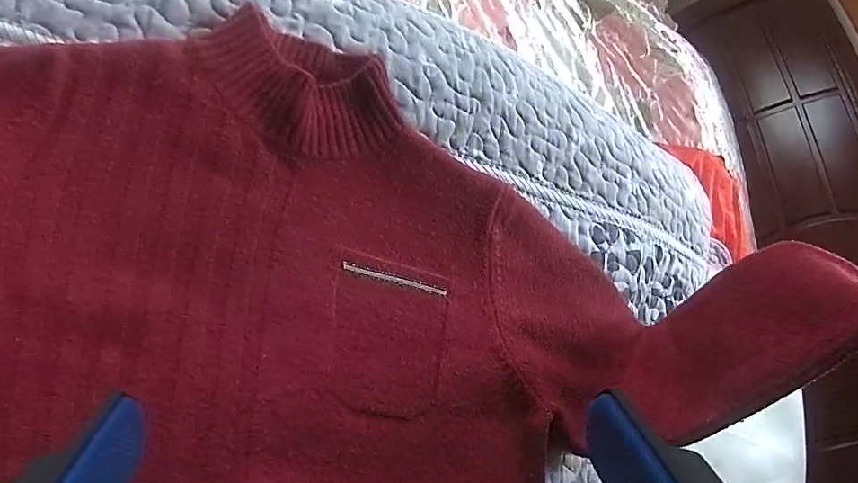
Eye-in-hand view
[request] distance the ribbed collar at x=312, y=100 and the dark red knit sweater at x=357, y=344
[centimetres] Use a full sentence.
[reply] The actual distance between the ribbed collar at x=312, y=100 and the dark red knit sweater at x=357, y=344 is close to 17.4 cm.
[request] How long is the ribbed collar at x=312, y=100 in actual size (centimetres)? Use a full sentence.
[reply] Measured end to end, the ribbed collar at x=312, y=100 is approximately 16.6 cm.
